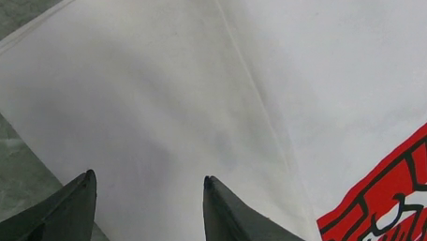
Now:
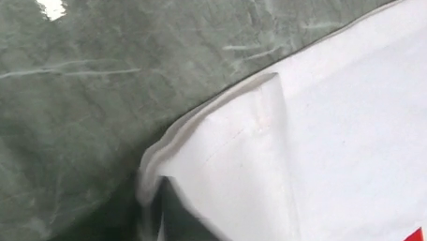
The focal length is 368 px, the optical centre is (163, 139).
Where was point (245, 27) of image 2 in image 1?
out of view
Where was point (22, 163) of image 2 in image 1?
out of view
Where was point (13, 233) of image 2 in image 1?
out of view
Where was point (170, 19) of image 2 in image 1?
out of view
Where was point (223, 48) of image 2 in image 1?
out of view
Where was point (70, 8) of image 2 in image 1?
out of view
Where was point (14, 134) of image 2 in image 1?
out of view
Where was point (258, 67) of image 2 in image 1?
out of view
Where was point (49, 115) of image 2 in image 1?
out of view
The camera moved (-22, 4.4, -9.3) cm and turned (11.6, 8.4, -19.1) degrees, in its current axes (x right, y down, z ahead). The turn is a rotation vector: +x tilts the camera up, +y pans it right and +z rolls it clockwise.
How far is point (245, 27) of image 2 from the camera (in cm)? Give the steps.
Same point in image 1: out of view, so can't triangulate
Estimated depth ≈ 19.5 cm
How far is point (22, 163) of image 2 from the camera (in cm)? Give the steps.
Same point in image 1: out of view, so can't triangulate
Estimated depth ≈ 16.4 cm
